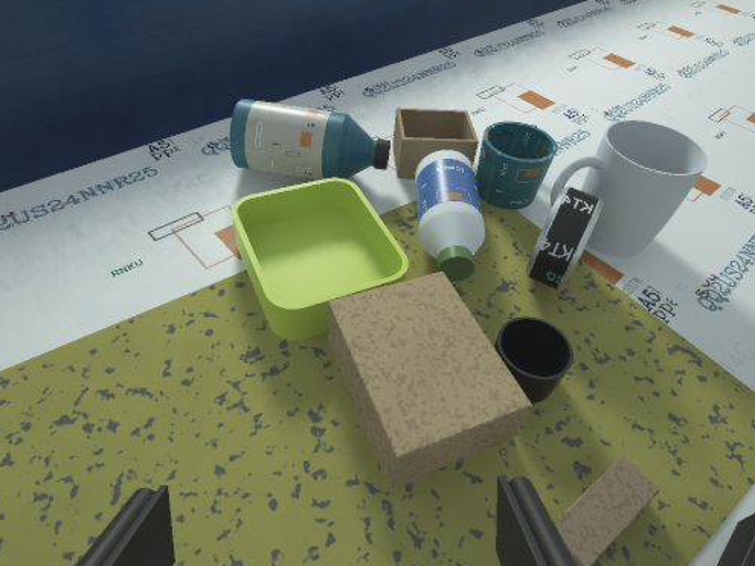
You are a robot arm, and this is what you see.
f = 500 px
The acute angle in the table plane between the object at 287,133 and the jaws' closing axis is 9 deg.
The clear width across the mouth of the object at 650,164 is 84 mm.
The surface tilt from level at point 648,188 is 89 deg.
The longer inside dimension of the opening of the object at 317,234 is 130 mm.
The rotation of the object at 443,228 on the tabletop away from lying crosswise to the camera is 89 deg.
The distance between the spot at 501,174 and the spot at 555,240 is 124 mm.
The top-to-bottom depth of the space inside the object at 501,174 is 55 mm.
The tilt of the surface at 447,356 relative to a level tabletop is 0 deg.
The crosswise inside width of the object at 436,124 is 57 mm.
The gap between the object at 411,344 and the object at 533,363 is 9 mm.
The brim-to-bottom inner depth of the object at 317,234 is 34 mm.
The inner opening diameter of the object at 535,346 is 50 mm.
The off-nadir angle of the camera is 42 deg.
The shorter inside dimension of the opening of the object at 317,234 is 108 mm.
